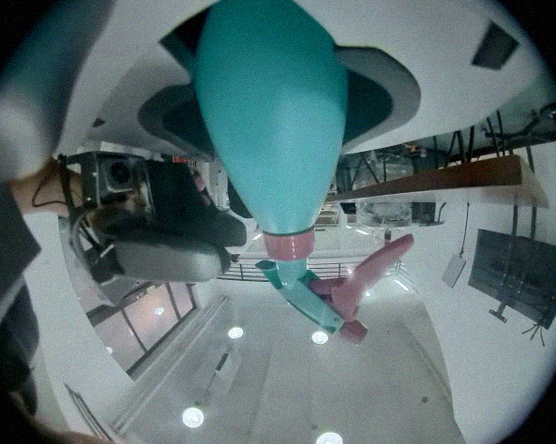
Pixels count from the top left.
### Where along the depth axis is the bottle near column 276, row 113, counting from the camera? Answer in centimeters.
About 4.4 cm.

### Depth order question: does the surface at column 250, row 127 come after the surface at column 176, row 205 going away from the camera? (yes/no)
No.

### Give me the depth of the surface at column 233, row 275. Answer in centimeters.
About 490.2 cm.

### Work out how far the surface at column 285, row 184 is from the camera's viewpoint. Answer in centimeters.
About 6.2 cm.

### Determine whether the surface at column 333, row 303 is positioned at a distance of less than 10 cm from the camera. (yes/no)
No.

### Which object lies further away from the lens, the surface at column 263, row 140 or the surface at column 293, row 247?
The surface at column 293, row 247.

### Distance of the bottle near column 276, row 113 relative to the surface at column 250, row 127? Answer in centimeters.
About 1.1 cm.

